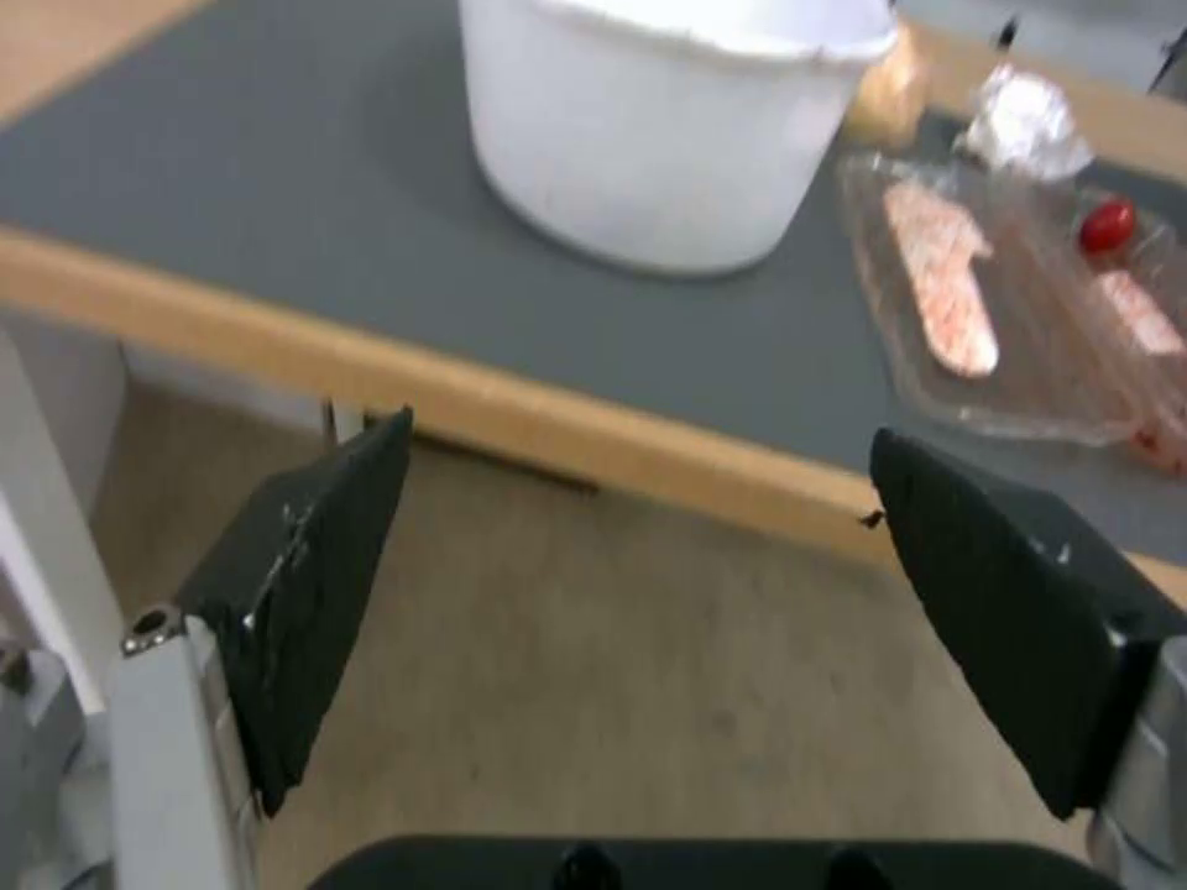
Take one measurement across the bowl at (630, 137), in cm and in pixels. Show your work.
Actual span: about 17.7 cm
Edges: (471, 137), (833, 137)
Span in the image = 833 - 471 = 362 px
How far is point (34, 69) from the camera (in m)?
0.297
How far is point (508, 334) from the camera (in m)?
0.252
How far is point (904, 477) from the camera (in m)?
0.113
